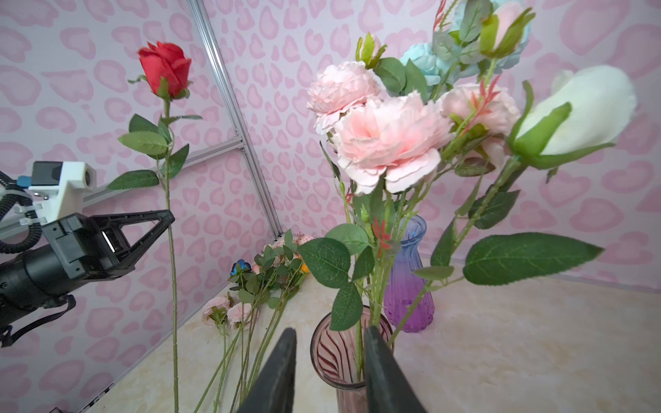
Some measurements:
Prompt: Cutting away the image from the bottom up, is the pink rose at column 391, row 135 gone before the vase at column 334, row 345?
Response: no

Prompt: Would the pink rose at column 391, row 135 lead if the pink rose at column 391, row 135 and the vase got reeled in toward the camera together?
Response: yes

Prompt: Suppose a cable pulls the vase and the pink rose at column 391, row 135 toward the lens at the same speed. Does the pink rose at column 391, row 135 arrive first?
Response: yes

